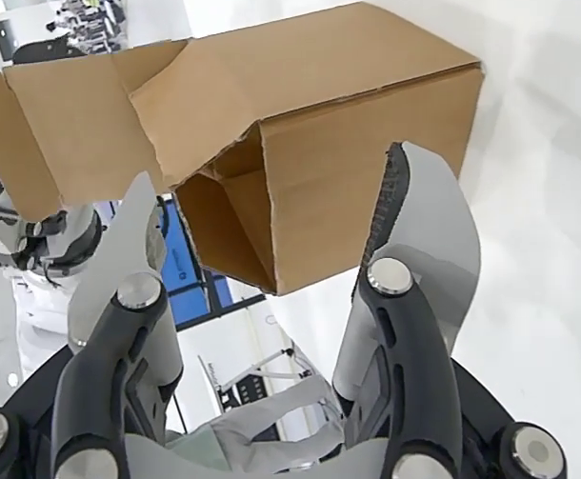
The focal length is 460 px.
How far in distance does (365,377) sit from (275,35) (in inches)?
5.35

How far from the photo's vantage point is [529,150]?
0.149 meters

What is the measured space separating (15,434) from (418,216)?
3.08 inches

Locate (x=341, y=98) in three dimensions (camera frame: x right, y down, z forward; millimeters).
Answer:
(12, -41, 134)

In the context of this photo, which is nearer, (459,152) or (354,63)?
(354,63)

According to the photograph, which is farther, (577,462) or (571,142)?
(577,462)

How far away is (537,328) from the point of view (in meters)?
0.178

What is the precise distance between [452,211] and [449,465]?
47 millimetres

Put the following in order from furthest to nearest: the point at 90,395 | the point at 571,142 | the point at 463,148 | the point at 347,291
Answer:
the point at 347,291 > the point at 463,148 > the point at 571,142 > the point at 90,395

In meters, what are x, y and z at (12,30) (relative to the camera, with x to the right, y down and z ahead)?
(-3.128, -2.241, 4.603)

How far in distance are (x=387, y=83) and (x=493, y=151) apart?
0.052 metres

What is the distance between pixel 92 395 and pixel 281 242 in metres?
0.095

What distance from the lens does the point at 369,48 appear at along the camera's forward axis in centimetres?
16.2

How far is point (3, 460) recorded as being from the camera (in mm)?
68

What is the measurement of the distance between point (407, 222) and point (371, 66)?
0.253 feet

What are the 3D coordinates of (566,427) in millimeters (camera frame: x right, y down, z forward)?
(100, 71, 181)

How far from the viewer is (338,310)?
40.8 cm

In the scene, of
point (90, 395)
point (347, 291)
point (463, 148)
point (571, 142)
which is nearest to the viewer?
point (90, 395)

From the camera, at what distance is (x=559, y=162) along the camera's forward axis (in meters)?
0.139

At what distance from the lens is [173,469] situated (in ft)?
0.211

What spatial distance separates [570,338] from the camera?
0.533 feet

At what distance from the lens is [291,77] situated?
0.474 ft

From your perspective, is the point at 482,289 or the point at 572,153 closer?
the point at 572,153
